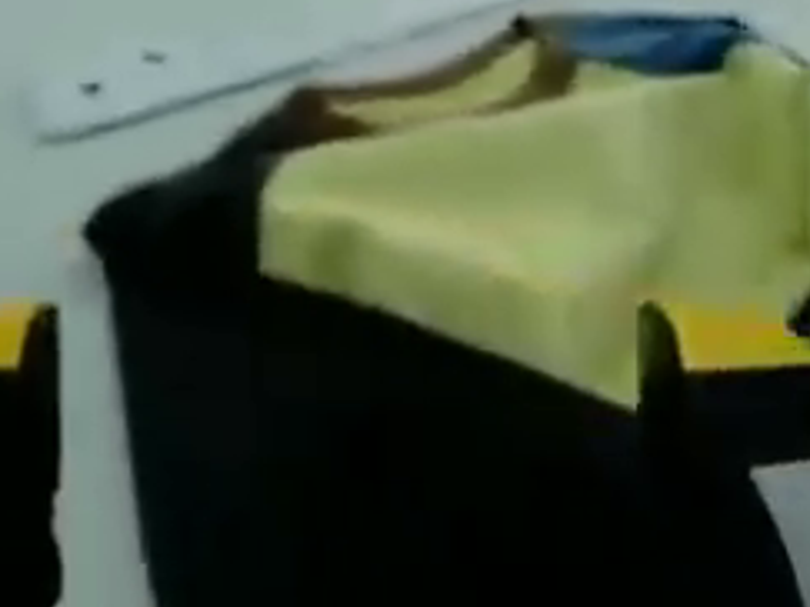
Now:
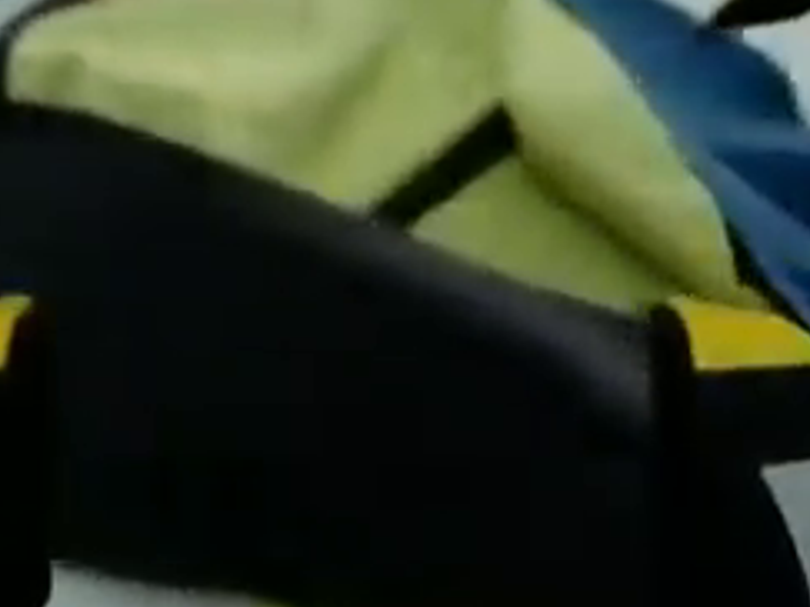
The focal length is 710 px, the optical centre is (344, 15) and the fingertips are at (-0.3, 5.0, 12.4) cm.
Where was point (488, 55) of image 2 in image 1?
[797, 225]
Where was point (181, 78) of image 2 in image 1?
[482, 259]
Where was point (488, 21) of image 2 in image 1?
[792, 182]
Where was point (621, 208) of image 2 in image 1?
out of view
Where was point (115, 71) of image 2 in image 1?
[400, 247]
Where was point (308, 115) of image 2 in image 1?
[612, 298]
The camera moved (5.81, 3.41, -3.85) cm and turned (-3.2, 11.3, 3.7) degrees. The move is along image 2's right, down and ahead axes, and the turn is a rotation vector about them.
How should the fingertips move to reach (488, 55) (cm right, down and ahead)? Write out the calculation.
In image 1: (797, 225)
Lens distortion: too large to triangulate
Depth: about 27.3 cm
Right of the camera = (x - centre x) * depth / focal length = (488 - 344) * 27.3 / 710 = 5.5 cm
Down from the camera = (y - centre y) * depth / focal length = (55 - 15) * 27.3 / 710 = 1.5 cm
From the fingertips = (right, down, depth) - fingertips = (5.5, 1.5, 27.3) - (-0.3, 5.0, 12.4) = (5.8, -3.5, 14.9) cm
Would the fingertips close on that exact spot? no
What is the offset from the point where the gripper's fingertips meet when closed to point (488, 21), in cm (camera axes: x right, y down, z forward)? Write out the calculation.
In image 1: (792, 182)
Lens distortion: too large to triangulate
Depth: about 28.5 cm
Right of the camera = (x - centre x) * depth / focal length = (488 - 344) * 28.5 / 710 = 5.8 cm
Down from the camera = (y - centre y) * depth / focal length = (21 - 15) * 28.5 / 710 = 0.2 cm
From the fingertips = (right, down, depth) - fingertips = (5.8, 0.2, 28.5) - (-0.3, 5.0, 12.4) = (6.1, -4.8, 16.1) cm
Would the fingertips close on that exact spot? no
